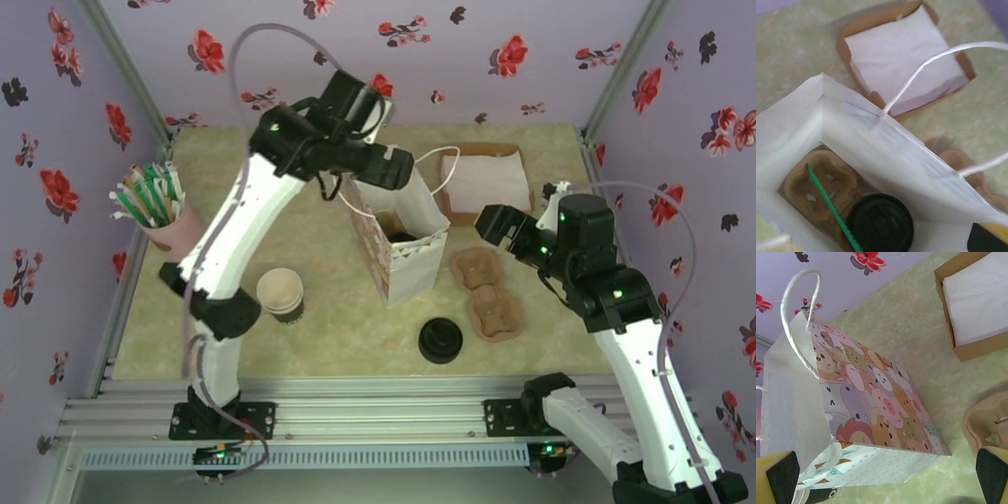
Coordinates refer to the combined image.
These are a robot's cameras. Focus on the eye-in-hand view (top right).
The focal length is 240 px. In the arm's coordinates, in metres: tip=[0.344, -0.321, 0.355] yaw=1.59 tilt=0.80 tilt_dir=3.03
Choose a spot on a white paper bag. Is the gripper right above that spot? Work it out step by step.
White paper bag: at (901, 163)
Spot straight below the gripper: (833, 215)
Error right in the image ≈ 0.065 m
Error up in the image ≈ 0.053 m
Image right, in the arm's axes = (cos(yaw), sin(yaw)) = (cos(1.59), sin(1.59)) = (-0.019, 1.000)
Image up, in the arm's axes = (-sin(yaw), cos(yaw)) = (-1.000, -0.019)
Move = error right · image right + error up · image up = 0.065 · (-0.019, 1.000) + 0.053 · (-1.000, -0.019) = (-0.054, 0.064) m
New position = tip + move = (0.344, -0.321) + (-0.054, 0.064) = (0.290, -0.257) m
Distance to move = √((-0.054)² + 0.064²) = 0.084 m
Lined up (within 0.02 m)? 0.084 ≥ 0.02, so no
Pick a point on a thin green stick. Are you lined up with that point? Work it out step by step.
Thin green stick: at (831, 205)
Spot straight below the gripper: (833, 215)
Error right in the image ≈ -0.002 m
Error up in the image ≈ 0.013 m
Image right, in the arm's axes = (cos(yaw), sin(yaw)) = (cos(1.59), sin(1.59)) = (-0.019, 1.000)
Image up, in the arm's axes = (-sin(yaw), cos(yaw)) = (-1.000, -0.019)
Move = error right · image right + error up · image up = -0.002 · (-0.019, 1.000) + 0.013 · (-1.000, -0.019) = (-0.013, -0.002) m
New position = tip + move = (0.344, -0.321) + (-0.013, -0.002) = (0.331, -0.323) m
Distance to move = √((-0.013)² + (-0.002)²) = 0.013 m
Lined up (within 0.02 m)? 0.013 < 0.02, so yes
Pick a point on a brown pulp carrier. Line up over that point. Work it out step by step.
Brown pulp carrier: at (799, 188)
Spot straight below the gripper: (833, 215)
Error right in the image ≈ -0.054 m
Error up in the image ≈ 0.042 m
Image right, in the arm's axes = (cos(yaw), sin(yaw)) = (cos(1.59), sin(1.59)) = (-0.019, 1.000)
Image up, in the arm's axes = (-sin(yaw), cos(yaw)) = (-1.000, -0.019)
Move = error right · image right + error up · image up = -0.054 · (-0.019, 1.000) + 0.042 · (-1.000, -0.019) = (-0.041, -0.055) m
New position = tip + move = (0.344, -0.321) + (-0.041, -0.055) = (0.303, -0.376) m
Distance to move = √((-0.041)² + (-0.055)²) = 0.069 m
Lined up to begin with (within 0.02 m)? 0.069 ≥ 0.02, so no
